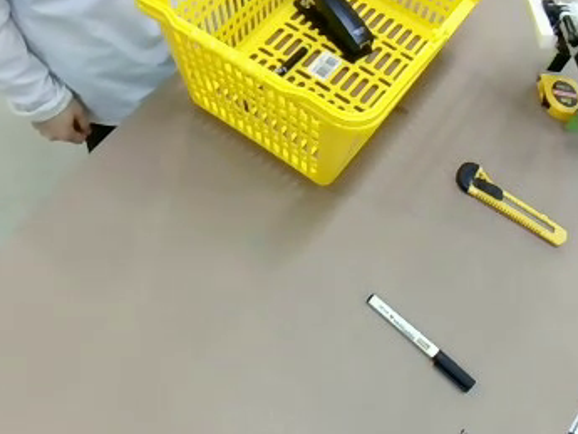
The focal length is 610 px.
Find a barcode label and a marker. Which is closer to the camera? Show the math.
Barcode label: pixel (329, 62), depth ~ 68.5 cm
Marker: pixel (421, 342), depth ~ 58.1 cm
Depths: 58.1 < 68.5
Closer to the camera: marker
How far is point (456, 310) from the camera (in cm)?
59.9
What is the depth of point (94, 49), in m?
0.756
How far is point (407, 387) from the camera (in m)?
0.575
